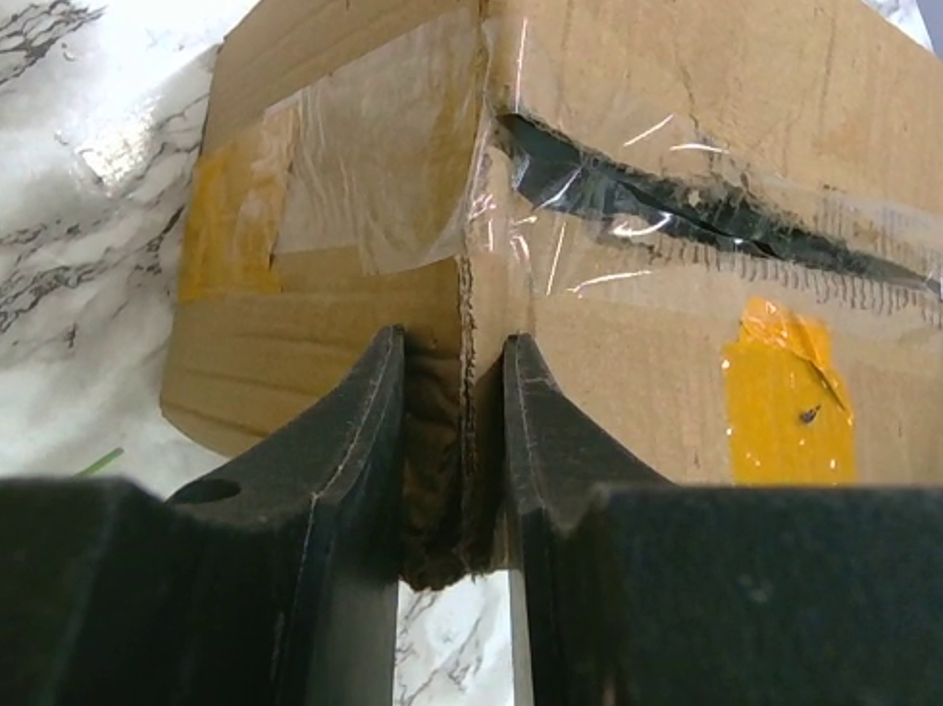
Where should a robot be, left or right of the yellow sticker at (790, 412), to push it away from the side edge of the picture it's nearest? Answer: Right.
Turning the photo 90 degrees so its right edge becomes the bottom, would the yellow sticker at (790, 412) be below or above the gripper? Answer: Below.
